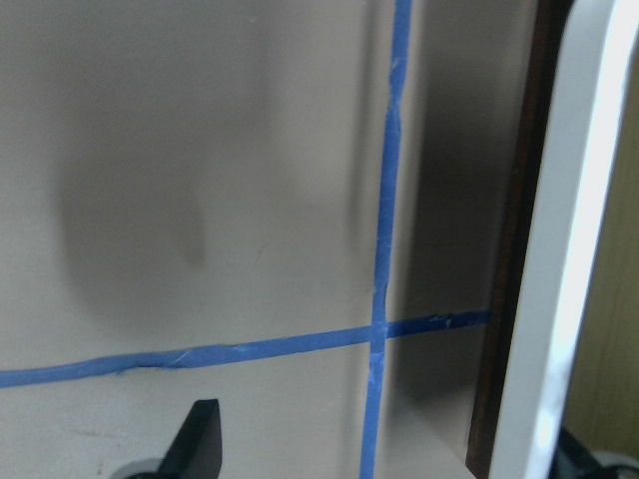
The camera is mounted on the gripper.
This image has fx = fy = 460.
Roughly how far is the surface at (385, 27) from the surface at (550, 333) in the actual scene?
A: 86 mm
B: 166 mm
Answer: B
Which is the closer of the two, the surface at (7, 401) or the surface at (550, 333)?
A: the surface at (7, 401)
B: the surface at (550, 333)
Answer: B
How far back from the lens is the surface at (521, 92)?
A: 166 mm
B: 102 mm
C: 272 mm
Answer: C
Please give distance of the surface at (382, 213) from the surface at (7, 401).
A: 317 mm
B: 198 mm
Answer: B
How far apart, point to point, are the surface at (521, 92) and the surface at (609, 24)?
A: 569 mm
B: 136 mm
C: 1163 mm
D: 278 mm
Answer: B
